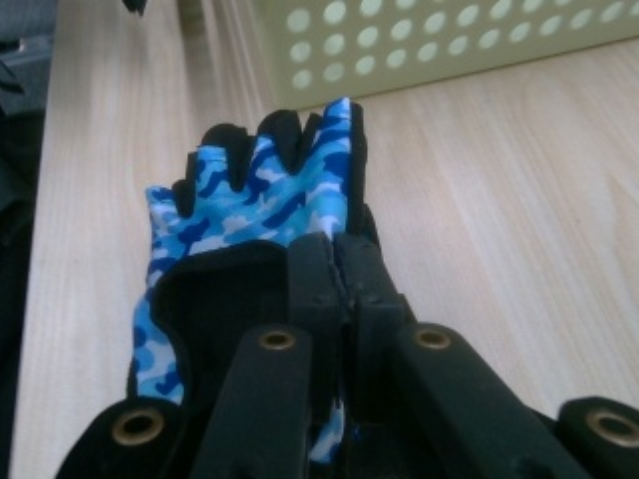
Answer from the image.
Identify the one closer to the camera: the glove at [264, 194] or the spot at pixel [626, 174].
The glove at [264, 194] sits closer.
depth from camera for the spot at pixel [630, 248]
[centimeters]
18.4 cm from the camera.
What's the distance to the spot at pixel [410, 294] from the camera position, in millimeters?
About 176 mm.
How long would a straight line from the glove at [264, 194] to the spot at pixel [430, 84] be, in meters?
That's roughly 0.124 m.
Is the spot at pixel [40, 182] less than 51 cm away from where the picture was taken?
yep
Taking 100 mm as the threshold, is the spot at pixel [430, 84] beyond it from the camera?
yep
